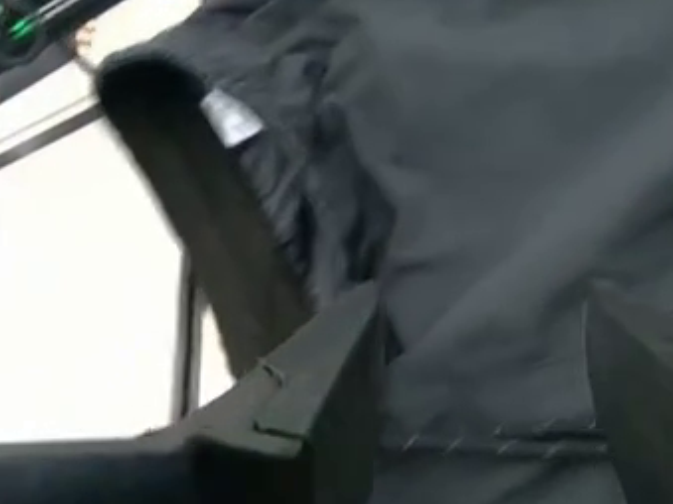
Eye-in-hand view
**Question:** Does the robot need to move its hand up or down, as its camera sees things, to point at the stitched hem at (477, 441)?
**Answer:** Down.

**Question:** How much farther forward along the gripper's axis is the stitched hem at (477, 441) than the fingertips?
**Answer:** 8.5 centimeters.

